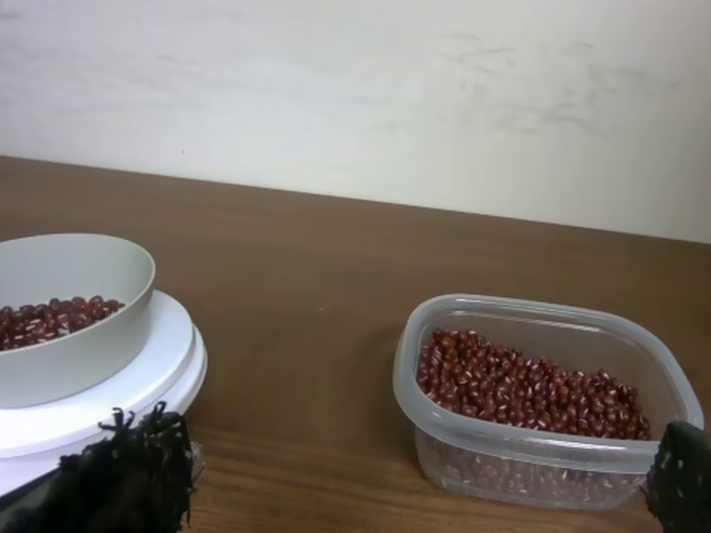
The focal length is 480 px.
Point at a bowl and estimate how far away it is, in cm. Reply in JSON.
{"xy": [486, 459], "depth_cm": 24.5}
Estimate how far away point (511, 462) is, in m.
0.245
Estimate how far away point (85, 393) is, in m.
0.258
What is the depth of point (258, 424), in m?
0.304
